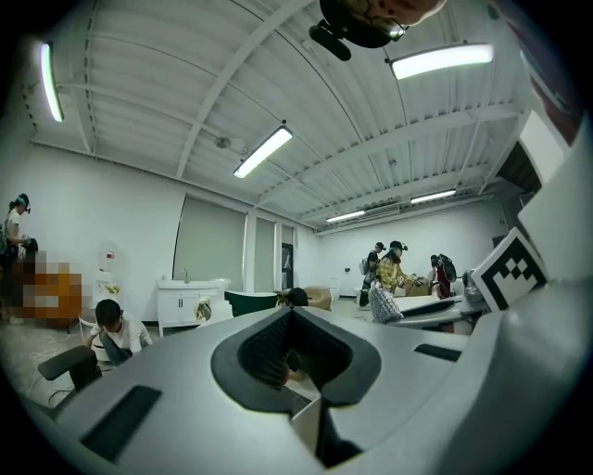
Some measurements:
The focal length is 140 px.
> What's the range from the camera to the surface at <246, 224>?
3.38 m.
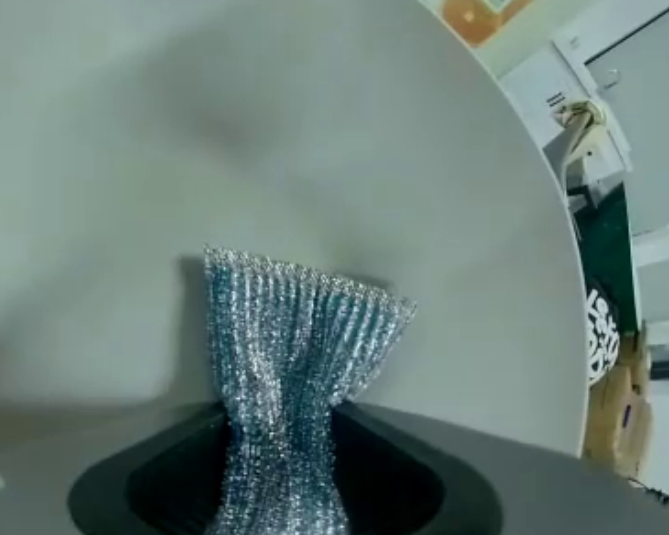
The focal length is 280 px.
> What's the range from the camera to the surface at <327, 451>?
0.09 m.
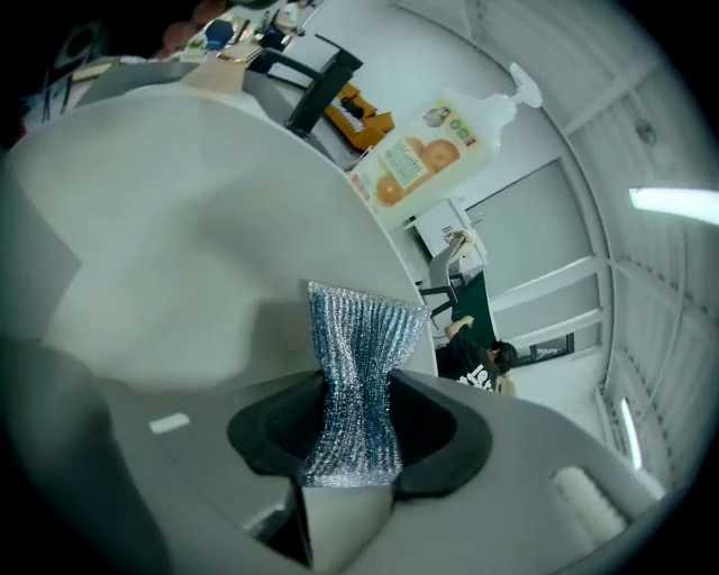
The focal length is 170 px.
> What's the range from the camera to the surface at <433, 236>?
2.18 m.
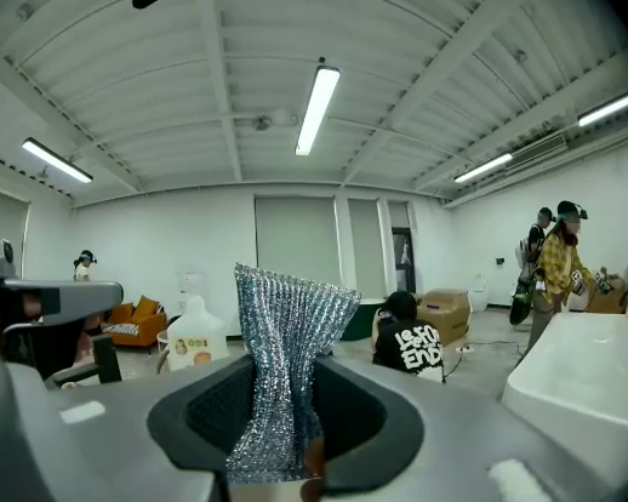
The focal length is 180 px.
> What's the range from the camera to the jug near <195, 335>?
0.24 m.
